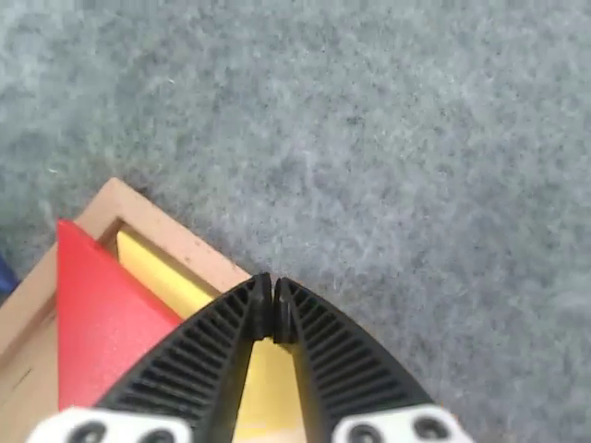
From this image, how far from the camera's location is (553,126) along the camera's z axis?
16.5 cm

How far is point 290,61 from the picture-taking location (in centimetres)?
15.7

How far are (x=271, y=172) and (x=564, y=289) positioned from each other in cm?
11.7

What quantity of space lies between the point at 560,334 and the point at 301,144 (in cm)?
11.8

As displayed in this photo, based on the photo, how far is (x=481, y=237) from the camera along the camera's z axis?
0.510ft

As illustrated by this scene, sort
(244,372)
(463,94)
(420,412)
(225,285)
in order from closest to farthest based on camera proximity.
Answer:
1. (420,412)
2. (244,372)
3. (225,285)
4. (463,94)

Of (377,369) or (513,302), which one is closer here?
(377,369)

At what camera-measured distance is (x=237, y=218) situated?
14.7 cm

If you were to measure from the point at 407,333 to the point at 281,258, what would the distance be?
2.05 inches

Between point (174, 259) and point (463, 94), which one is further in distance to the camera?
point (463, 94)

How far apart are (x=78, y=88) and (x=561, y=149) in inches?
7.17

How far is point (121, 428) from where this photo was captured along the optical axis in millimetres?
69

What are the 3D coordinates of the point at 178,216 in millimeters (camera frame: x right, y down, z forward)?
(-44, -2, 145)

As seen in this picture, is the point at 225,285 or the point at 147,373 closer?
the point at 147,373

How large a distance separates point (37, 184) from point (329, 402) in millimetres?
122

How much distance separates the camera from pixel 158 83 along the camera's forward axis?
0.15m

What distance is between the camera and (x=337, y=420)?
3.02 inches

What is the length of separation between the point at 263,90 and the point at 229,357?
101 mm

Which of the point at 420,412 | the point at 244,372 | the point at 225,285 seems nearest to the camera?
the point at 420,412

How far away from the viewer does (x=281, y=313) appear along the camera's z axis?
111 mm

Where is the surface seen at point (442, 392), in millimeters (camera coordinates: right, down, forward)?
(48, 60, 146)

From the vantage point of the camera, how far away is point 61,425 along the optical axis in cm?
6.9

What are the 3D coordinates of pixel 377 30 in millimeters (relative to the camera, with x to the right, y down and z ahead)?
(28, -74, 162)
